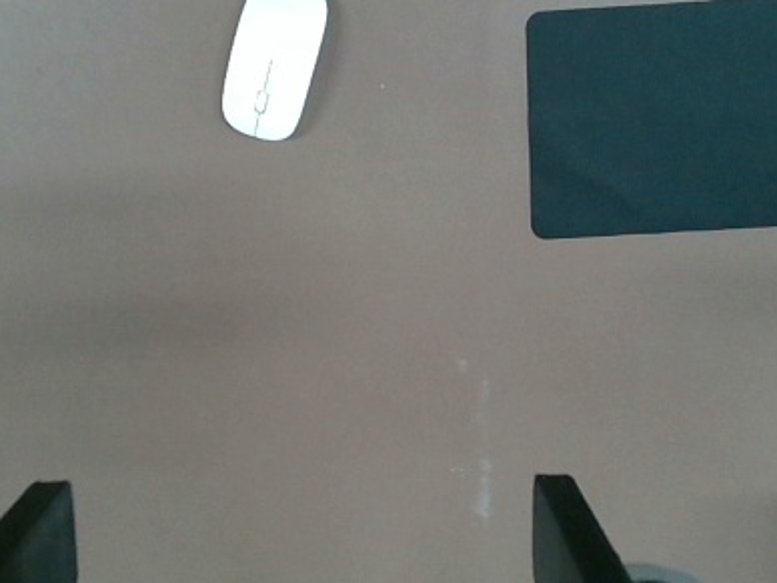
The remaining forward travel before the fingers are even with the white mouse is 38 cm.
Laterally, the white mouse lies away from the gripper tips by 4 cm left.
In the camera picture, the jaws need to travel toward the white mouse by going up.
